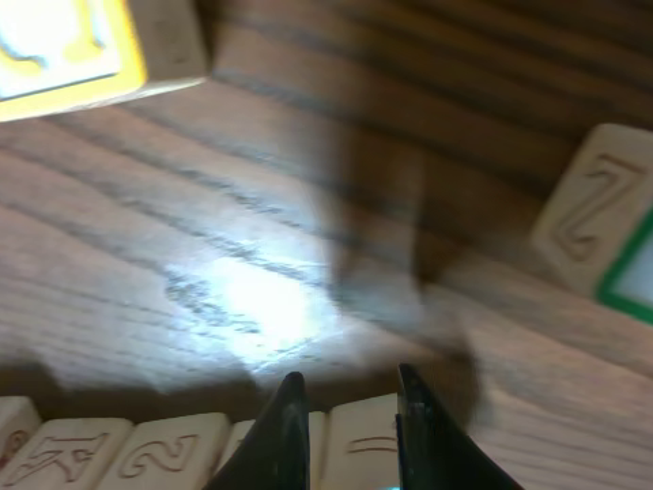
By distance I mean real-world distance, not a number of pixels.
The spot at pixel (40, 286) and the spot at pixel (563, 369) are 14.3cm apart.
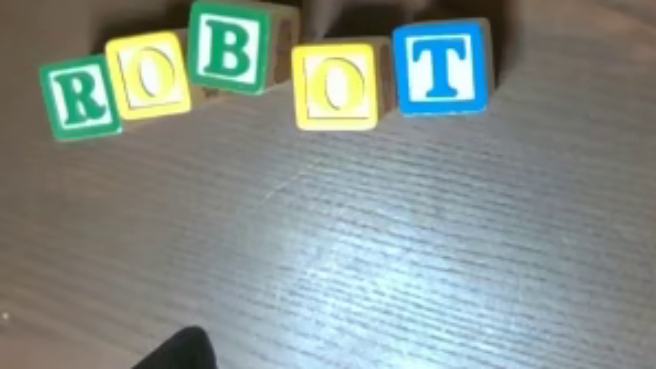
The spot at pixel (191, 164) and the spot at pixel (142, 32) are 5.8cm apart.
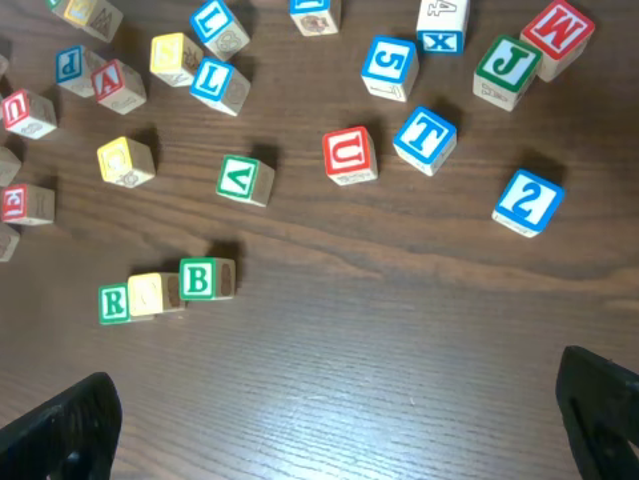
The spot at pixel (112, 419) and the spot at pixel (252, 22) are 34.4cm apart.
